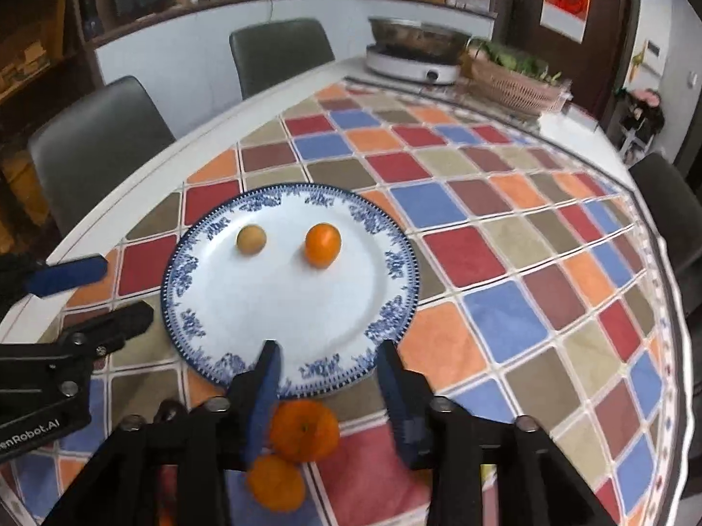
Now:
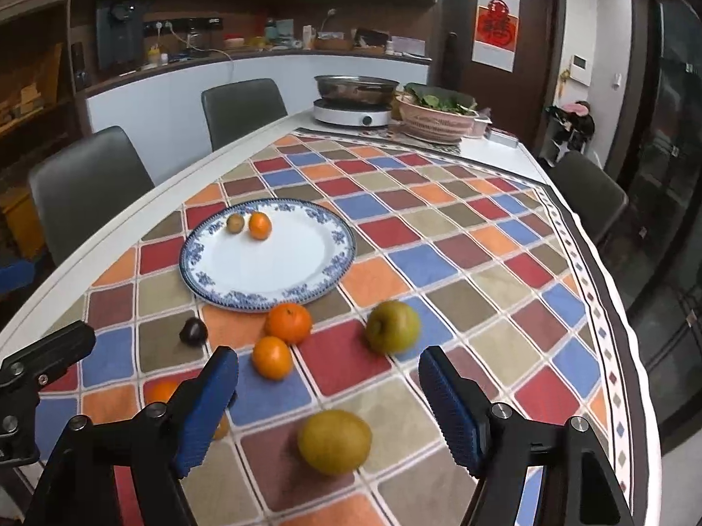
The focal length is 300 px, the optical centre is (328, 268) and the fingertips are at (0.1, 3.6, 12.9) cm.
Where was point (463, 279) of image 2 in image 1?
[552, 347]
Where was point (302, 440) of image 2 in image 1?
out of view
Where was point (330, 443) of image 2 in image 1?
out of view
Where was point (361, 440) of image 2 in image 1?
out of view
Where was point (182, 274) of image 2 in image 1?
[163, 310]
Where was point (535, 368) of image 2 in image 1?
[598, 482]
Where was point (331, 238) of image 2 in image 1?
[384, 265]
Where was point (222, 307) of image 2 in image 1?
[209, 383]
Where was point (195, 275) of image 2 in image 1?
[179, 315]
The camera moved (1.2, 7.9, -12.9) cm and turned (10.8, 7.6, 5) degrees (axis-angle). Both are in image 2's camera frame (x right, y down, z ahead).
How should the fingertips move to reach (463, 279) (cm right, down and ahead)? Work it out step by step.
Match in image 1: (552, 347)
Lens distortion: too large to triangulate
Depth by eye ~ 34.0 cm
Right of the camera ~ 16.5 cm
Down from the camera ~ 1.3 cm
Offset = (right, down, depth) - fingertips = (16.5, 1.3, 34.0) - (0.1, 3.6, 12.9) = (16.4, -2.3, 21.1) cm
Would the fingertips close on that exact spot? no
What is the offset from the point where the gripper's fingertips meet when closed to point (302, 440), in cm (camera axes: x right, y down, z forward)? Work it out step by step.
Match in image 1: out of view, so can't triangulate
Depth by eye ~ 17.2 cm
Right of the camera ~ -1.7 cm
Down from the camera ~ 11.2 cm
Offset = (right, down, depth) - fingertips = (-1.7, 11.2, 17.2) - (0.1, 3.6, 12.9) = (-1.8, 7.6, 4.3) cm
Would the fingertips close on that exact spot? no
